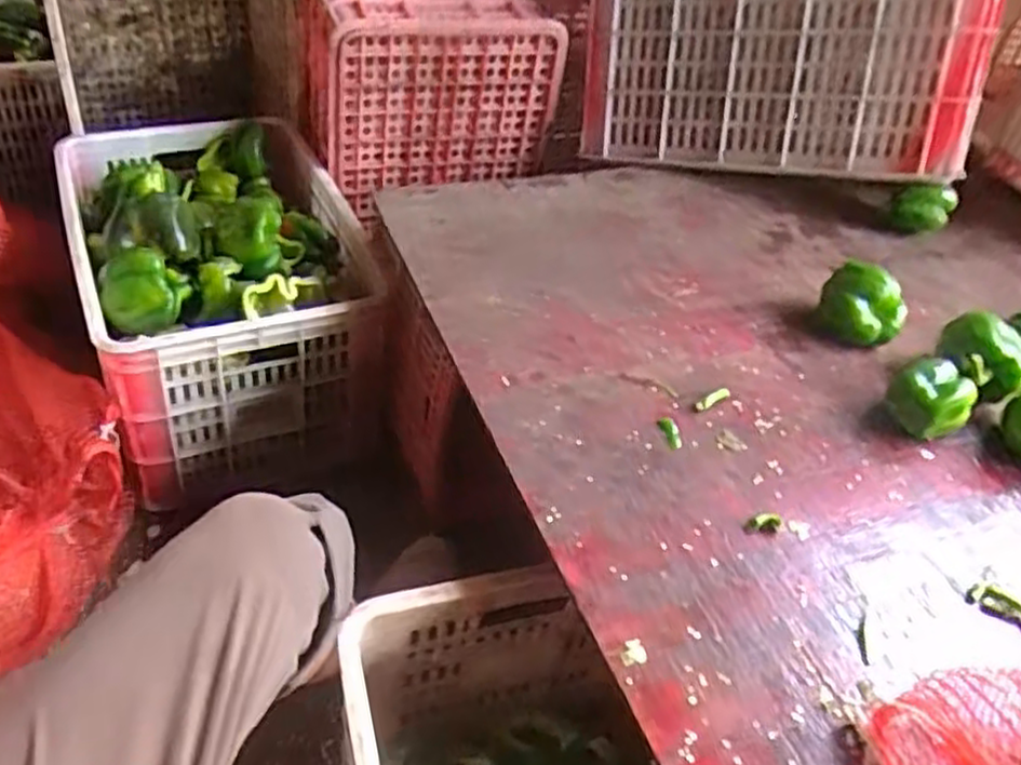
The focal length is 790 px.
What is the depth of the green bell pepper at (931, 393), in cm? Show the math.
Edges: (884, 398), (978, 398)
True size: about 9.0 cm
Apparent size = 978 - 884 = 94 px
Distance = focal length * true size / apparent size = 790 * 9.0 / 94 = 75.6 cm
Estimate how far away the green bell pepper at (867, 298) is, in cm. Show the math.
Edges: (816, 308), (907, 308)
True size: about 10.0 cm
Apparent size = 907 - 816 = 91 px
Distance = focal length * true size / apparent size = 790 * 10.0 / 91 = 86.8 cm
